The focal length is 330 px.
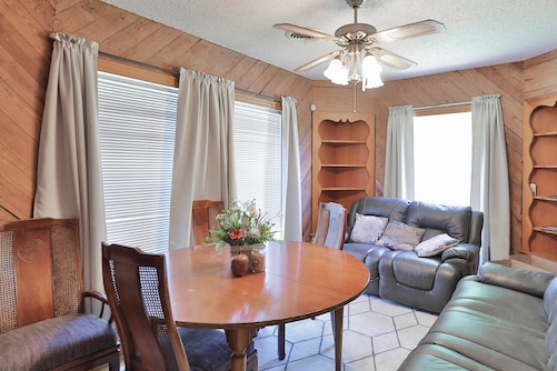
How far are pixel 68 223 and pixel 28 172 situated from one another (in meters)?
0.42

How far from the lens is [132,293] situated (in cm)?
147

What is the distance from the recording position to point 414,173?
4407mm

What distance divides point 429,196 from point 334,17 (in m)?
2.90

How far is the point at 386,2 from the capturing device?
89.7 inches

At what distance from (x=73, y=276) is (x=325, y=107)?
3552mm

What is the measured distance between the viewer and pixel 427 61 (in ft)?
11.9

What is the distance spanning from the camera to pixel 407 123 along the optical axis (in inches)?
172

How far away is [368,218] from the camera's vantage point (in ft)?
13.4

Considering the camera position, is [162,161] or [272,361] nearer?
[272,361]

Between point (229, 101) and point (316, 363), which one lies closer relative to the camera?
point (316, 363)

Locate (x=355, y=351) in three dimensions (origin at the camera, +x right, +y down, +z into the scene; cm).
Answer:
(60, 129, 259)

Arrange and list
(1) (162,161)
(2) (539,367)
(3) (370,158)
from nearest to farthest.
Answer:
(2) (539,367) < (1) (162,161) < (3) (370,158)

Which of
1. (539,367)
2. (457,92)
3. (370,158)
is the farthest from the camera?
(370,158)

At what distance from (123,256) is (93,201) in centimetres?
121

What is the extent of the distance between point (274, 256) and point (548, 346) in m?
1.65

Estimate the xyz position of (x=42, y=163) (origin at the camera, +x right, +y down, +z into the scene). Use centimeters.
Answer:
(-154, -15, 229)

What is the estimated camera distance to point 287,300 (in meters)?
1.66

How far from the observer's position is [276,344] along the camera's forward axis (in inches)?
109

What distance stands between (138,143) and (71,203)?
745 millimetres

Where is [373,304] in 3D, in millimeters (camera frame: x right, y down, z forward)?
(990, 1234, 3422)

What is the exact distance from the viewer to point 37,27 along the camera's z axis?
2254 millimetres

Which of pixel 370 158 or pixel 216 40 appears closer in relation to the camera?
pixel 216 40
